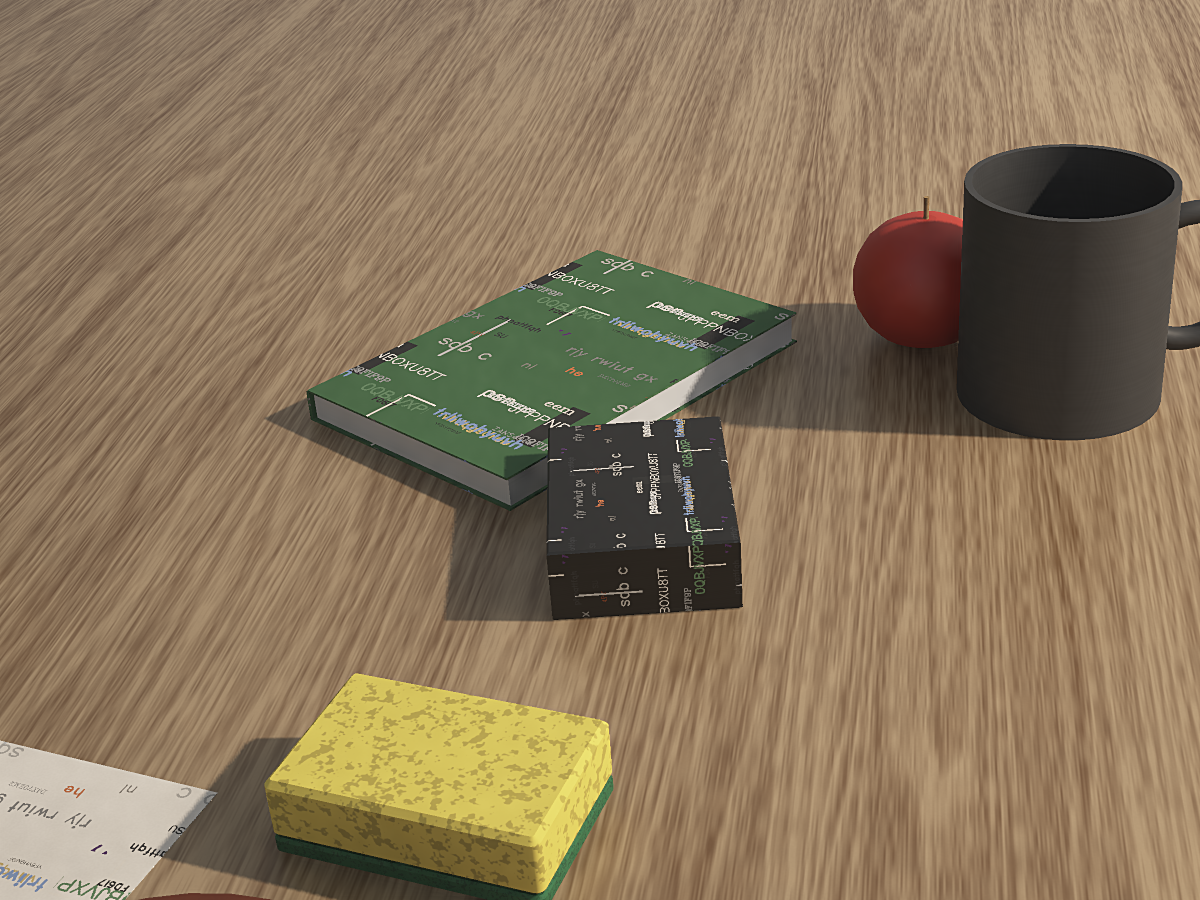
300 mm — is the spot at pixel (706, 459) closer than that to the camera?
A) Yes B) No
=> B
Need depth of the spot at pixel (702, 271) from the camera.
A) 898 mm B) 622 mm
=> A
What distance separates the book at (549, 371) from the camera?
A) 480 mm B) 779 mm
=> B
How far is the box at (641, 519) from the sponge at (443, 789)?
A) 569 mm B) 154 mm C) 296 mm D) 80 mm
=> B
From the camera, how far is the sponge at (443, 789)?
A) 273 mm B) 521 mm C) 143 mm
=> B
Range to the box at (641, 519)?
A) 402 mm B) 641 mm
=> B
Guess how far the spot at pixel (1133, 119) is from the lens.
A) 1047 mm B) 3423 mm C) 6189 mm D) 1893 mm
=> A
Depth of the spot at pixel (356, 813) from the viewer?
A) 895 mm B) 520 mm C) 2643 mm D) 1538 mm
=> B
